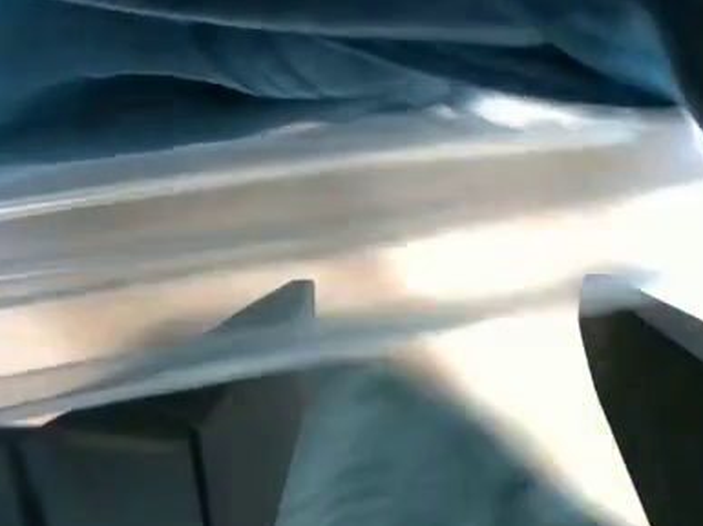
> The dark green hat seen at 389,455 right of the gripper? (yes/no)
no
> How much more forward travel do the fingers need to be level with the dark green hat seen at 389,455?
5.9 centimetres or so.
